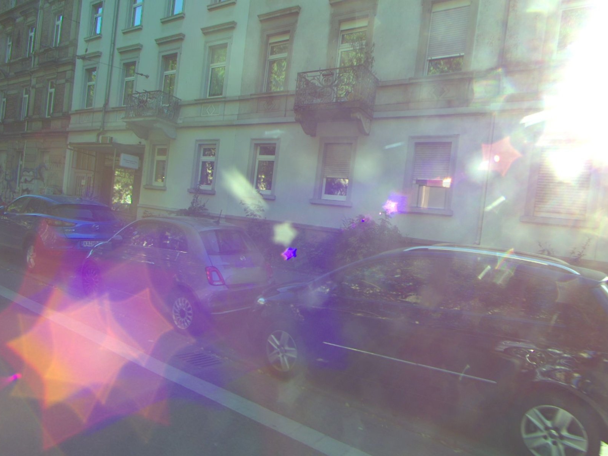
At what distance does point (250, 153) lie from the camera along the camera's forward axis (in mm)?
13445

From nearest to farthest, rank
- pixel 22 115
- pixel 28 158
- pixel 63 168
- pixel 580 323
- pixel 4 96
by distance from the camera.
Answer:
pixel 580 323
pixel 63 168
pixel 28 158
pixel 22 115
pixel 4 96

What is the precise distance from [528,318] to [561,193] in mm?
6691

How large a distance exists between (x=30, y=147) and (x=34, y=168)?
1.38 metres

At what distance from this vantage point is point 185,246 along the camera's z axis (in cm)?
547

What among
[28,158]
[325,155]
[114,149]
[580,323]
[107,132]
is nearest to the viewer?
[580,323]

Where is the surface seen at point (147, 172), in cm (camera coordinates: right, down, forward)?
(-674, -231, 1674)

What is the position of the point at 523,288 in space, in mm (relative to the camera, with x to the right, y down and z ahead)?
(1824, 482, 3005)

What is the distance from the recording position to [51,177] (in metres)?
21.1

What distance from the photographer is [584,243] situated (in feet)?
25.2

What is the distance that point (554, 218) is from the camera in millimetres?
8009

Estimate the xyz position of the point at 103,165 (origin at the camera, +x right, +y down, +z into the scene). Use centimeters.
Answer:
(-955, -288, 1866)

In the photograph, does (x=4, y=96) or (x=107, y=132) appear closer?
(x=107, y=132)

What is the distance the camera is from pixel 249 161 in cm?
1343

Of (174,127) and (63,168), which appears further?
(63,168)

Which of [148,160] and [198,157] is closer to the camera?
[198,157]

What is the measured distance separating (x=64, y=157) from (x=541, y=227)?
22109 mm

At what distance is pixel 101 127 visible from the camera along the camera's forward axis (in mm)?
18498

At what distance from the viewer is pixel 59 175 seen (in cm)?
2065

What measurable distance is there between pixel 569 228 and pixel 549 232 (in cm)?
38

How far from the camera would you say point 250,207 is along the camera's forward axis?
1325 cm

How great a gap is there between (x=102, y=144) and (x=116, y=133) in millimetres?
2394

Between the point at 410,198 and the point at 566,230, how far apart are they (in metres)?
3.72
